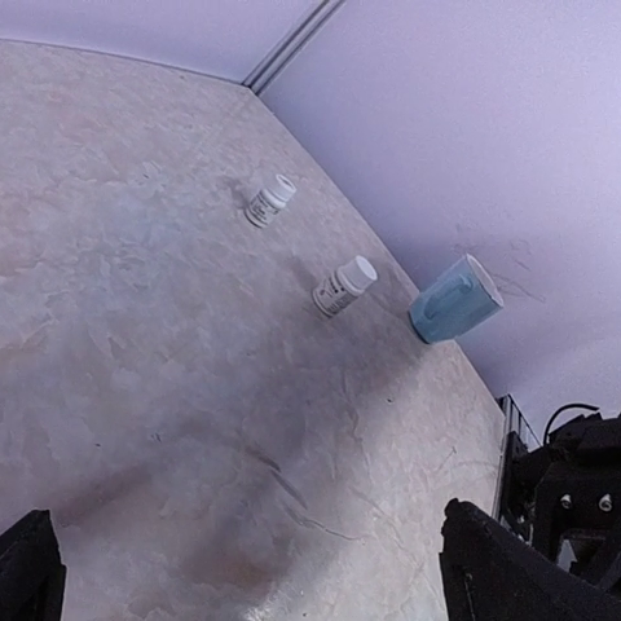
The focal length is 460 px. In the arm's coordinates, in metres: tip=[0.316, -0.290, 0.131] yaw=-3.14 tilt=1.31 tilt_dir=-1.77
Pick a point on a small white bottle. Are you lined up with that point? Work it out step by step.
Small white bottle: at (339, 290)
Where the gripper would land if lowered straight down: (77, 591)
Offset right in the image: about 0.179 m
Offset up in the image: about 0.280 m
Image right, in the arm's axes = (cos(yaw), sin(yaw)) = (cos(-3.14), sin(-3.14)) = (-1.000, -0.002)
Image up, in the arm's axes = (-sin(yaw), cos(yaw)) = (0.002, -1.000)
Move = offset right * image right + offset up * image up = 0.179 * (-1.000, -0.002) + 0.280 * (0.002, -1.000) = (-0.178, -0.280) m
New position = tip + move = (0.316, -0.290) + (-0.178, -0.280) = (0.138, -0.570) m
Distance to move = sqrt((-0.178)^2 + (-0.280)^2) = 0.332 m
Lined up (within 0.02 m)? 0.332 >= 0.02, so no
